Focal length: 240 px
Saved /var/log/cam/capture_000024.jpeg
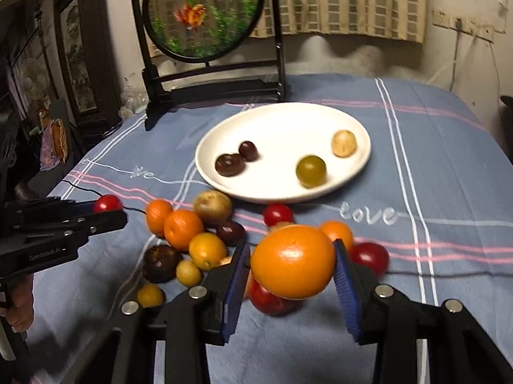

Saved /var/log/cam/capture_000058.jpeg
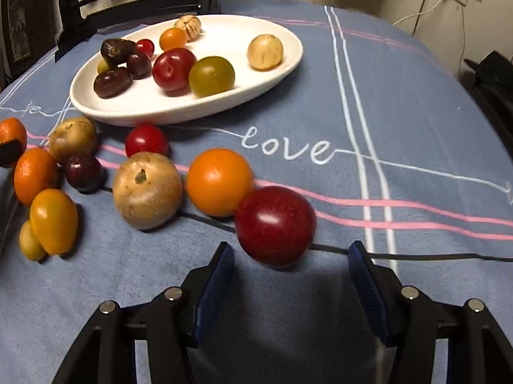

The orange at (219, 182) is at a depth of 115 millimetres.
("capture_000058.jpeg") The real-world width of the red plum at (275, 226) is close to 37 millimetres.
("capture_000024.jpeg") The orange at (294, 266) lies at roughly 94 millimetres from the camera.
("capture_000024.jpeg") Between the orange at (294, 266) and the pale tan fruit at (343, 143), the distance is 258 millimetres.
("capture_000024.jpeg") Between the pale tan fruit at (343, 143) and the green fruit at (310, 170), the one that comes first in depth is the green fruit.
